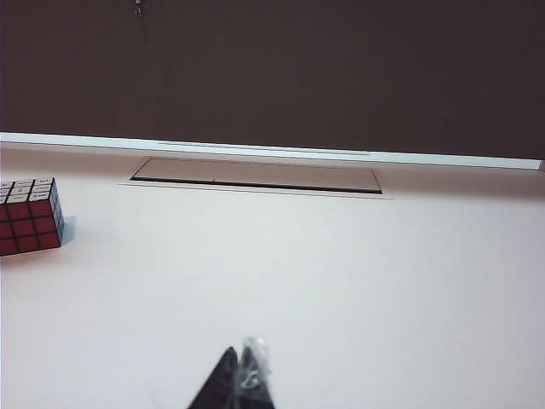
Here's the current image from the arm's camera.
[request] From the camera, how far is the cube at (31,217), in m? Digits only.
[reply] 0.39
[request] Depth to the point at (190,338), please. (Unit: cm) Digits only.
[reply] 31
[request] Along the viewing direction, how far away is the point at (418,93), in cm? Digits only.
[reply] 61
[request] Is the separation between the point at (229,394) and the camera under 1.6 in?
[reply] no
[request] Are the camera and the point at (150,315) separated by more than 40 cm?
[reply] no
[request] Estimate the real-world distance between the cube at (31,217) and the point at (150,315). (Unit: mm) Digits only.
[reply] 170
